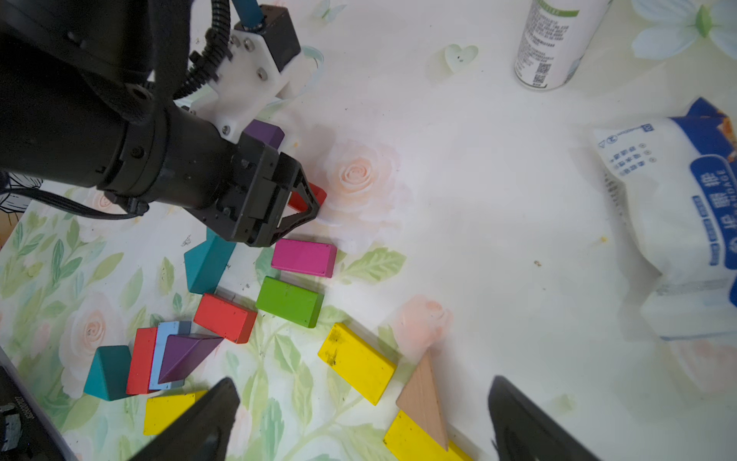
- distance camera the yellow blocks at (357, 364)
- Looking through the camera, the yellow blocks at (357, 364) is about 205 millimeters away.
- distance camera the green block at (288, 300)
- Looking through the camera, the green block at (288, 300) is about 236 millimeters away.
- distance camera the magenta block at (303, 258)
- Looking through the camera, the magenta block at (303, 258) is about 244 millimeters away.
